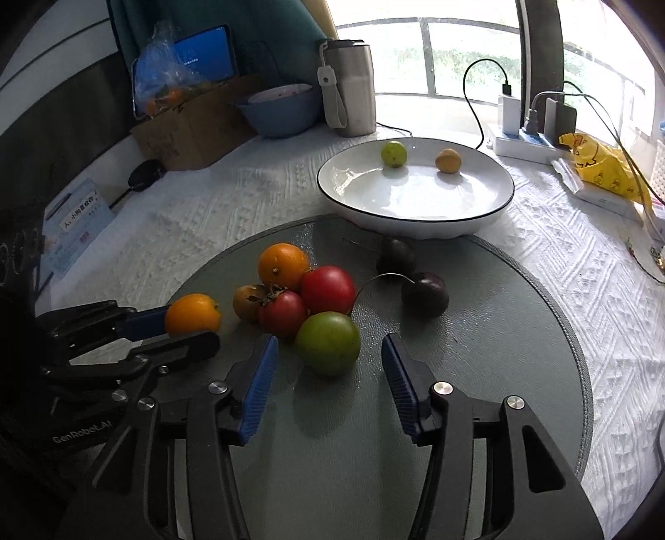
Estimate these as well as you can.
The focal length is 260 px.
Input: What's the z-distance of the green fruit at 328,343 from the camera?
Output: 0.114 m
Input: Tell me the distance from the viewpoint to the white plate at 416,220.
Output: 0.146 m
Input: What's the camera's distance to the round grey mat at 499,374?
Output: 0.105 m
